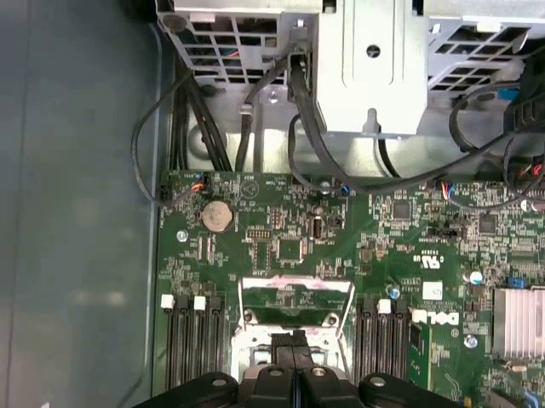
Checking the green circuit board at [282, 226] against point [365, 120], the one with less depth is point [365, 120].
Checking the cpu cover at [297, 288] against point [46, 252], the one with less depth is point [46, 252].
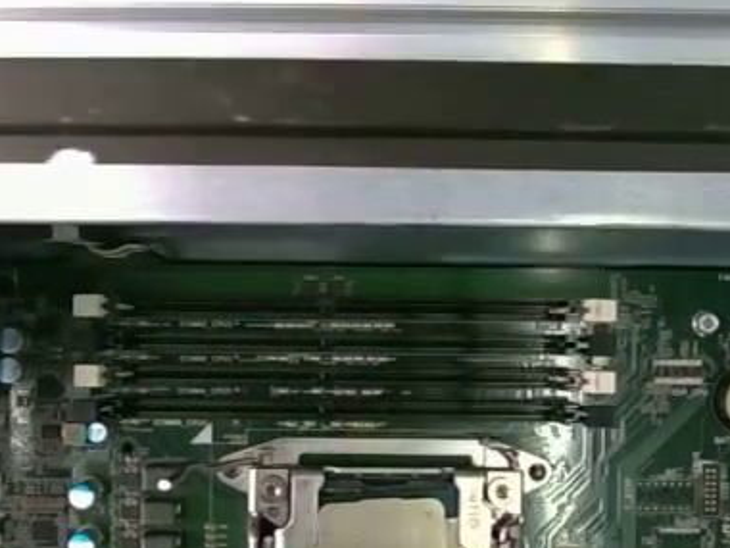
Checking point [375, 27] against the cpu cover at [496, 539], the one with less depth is the cpu cover at [496, 539].
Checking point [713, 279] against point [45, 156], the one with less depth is point [45, 156].
